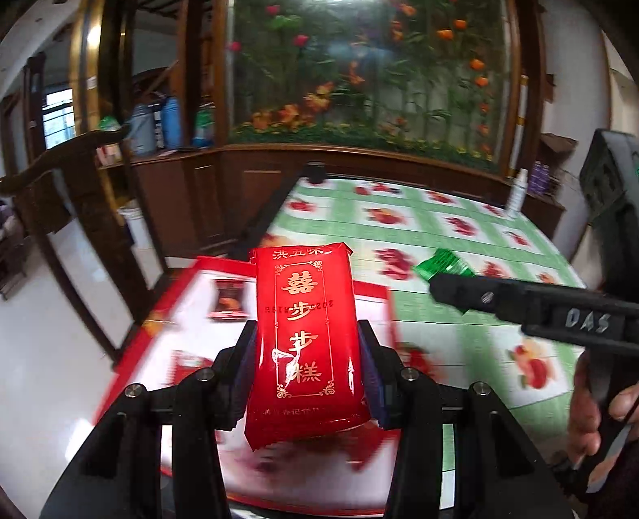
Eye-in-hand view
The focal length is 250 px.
1. Quick one: depth of the red packet at (305, 340)? Use a full sentence. Answer "not visible" if you can't see it.
The red packet at (305, 340) sits 10.6 cm from the camera.
2. Find a small white bottle. Give the pixel, then the depth in centimeters. Answer "not visible" if you can't see it.
(517, 194), 62.1 cm
3. In terms of distance from the camera, by what margin does the wooden cabinet at (189, 186) exceed point (252, 350)? Use a full sentence. Answer "not visible" if you can't see it.
The depth of the wooden cabinet at (189, 186) exceeds that of point (252, 350) by 119.6 cm.
4. Where in the image can you see a red-rimmed tray? Answer "not visible" if you can't see it.
(372, 294)
5. How far off is point (291, 136) from whoever took this picture? Use a full sentence.
The estimated depth of point (291, 136) from the camera is 130.8 cm.
